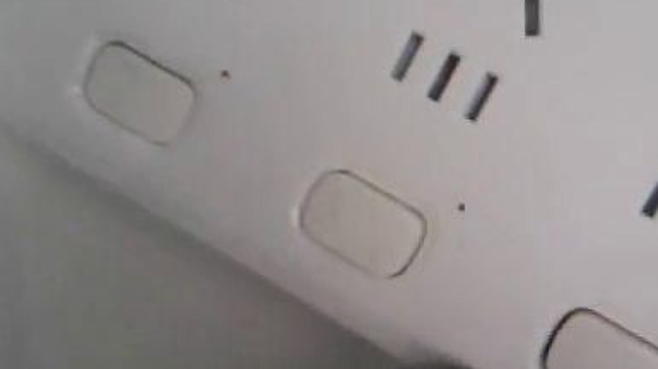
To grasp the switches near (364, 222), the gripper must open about 1.2 cm.
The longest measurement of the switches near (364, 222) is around 1.9 cm.
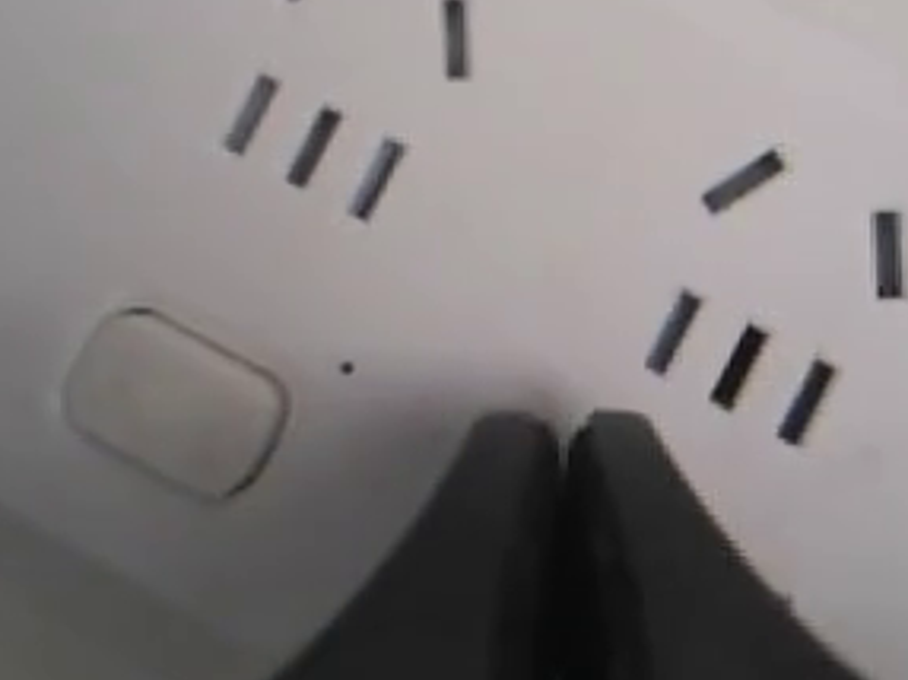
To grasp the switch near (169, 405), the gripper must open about 1.2 cm.
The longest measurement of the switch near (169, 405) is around 1.9 cm.
